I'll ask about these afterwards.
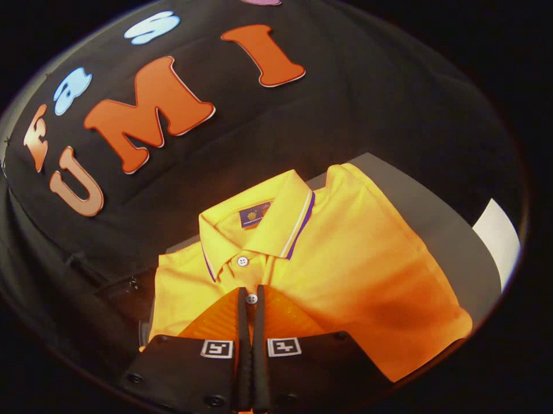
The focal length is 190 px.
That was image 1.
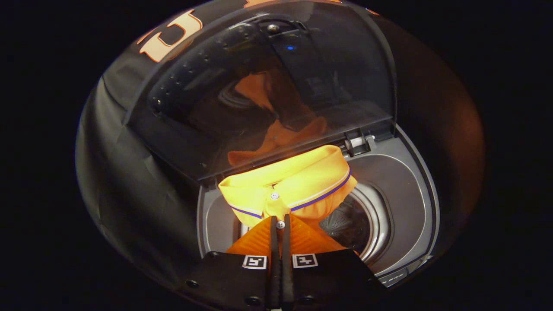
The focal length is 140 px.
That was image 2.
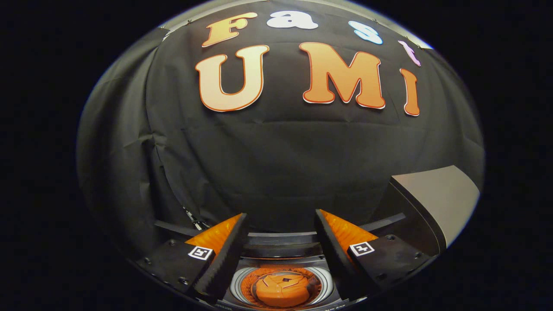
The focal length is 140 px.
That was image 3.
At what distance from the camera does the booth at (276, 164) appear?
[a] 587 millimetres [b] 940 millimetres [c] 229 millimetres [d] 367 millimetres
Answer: a
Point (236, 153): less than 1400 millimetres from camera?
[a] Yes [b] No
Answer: a
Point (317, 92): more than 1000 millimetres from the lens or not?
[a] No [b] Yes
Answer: a
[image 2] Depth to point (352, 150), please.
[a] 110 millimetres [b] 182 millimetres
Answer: b
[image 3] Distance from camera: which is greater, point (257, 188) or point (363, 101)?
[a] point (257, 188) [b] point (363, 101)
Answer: a
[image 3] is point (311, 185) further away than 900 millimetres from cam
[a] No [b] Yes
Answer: a
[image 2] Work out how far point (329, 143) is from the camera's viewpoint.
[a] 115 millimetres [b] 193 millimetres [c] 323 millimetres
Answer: b
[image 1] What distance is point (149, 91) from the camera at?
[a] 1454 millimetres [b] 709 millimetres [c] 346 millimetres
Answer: c
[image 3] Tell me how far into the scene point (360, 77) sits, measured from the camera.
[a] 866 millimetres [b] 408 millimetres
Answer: b
